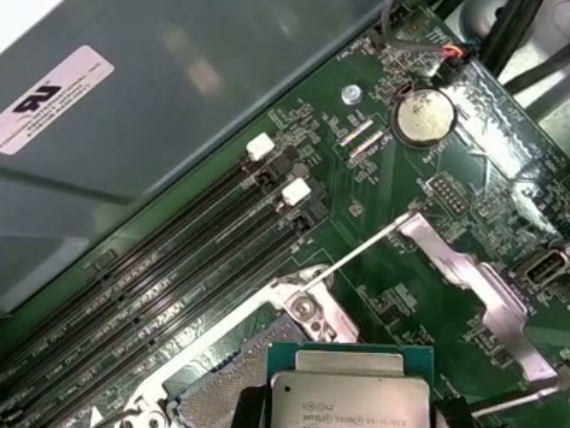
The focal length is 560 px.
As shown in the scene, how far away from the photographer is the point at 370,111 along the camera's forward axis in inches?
8.42

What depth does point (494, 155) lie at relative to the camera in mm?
210

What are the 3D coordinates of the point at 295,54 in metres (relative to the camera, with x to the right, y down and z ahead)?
(0.003, -0.054, 0.190)

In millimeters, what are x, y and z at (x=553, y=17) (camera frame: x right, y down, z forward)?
(106, -78, 229)

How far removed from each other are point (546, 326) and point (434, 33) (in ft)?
0.371

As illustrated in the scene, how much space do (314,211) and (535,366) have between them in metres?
0.079

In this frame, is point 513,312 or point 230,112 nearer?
point 513,312

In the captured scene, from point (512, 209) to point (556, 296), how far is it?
0.110 ft

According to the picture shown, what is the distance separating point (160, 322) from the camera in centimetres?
21.3

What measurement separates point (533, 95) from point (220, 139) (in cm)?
12.2

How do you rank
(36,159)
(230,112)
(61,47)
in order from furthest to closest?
(230,112) → (36,159) → (61,47)

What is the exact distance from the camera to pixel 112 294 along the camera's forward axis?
0.215 meters

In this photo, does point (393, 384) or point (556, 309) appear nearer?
point (393, 384)

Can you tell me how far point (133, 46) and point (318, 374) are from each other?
0.097 m

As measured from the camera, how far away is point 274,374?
0.154 metres

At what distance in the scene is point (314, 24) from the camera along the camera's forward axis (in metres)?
0.177

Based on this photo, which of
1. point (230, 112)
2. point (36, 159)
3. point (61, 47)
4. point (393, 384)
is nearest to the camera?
point (61, 47)

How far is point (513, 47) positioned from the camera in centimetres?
22.2

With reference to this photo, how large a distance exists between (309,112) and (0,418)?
16.6 cm

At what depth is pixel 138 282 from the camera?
0.214 metres

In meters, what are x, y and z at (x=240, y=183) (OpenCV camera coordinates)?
(-0.017, -0.012, 0.212)

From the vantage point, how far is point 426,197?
21.1 centimetres

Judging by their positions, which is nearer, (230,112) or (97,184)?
(97,184)
